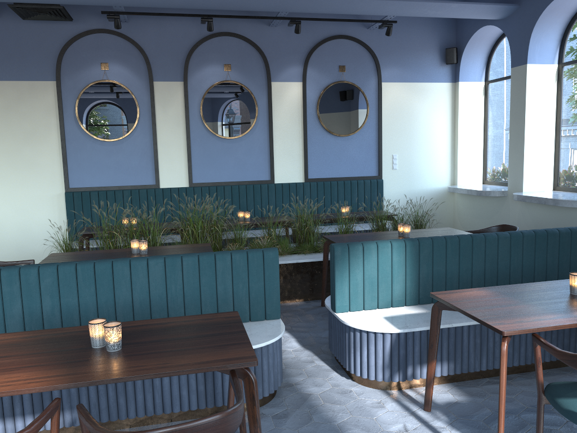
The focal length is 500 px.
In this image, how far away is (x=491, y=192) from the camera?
23.3ft

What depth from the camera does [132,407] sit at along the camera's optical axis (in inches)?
116

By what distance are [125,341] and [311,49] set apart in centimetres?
624

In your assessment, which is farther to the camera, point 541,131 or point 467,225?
point 467,225

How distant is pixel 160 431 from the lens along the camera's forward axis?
151 centimetres

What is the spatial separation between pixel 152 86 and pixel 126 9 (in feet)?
3.60

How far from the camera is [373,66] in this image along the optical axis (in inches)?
310

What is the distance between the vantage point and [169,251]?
452cm

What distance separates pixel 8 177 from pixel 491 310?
6600mm

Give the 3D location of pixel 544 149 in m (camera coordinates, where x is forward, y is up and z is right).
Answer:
(6.76, 0.90, 3.46)

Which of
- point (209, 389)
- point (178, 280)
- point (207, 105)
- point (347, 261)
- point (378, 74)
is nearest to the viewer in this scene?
point (209, 389)

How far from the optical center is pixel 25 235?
7028mm

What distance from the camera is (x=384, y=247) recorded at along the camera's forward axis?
3.63m

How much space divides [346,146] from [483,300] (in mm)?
5343

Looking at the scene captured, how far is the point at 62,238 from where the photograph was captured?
7.14 m

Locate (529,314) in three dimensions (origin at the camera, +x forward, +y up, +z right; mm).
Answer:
(2558, -503, 1236)

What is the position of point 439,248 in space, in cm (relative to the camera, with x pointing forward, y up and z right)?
(373, -24, 112)

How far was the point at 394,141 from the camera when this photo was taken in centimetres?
810

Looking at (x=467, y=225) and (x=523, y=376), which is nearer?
(x=523, y=376)

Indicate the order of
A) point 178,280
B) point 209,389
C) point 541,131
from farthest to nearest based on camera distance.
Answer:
point 541,131, point 178,280, point 209,389

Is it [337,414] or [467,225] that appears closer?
[337,414]

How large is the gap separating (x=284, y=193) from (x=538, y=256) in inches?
171

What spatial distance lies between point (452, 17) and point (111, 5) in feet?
14.5
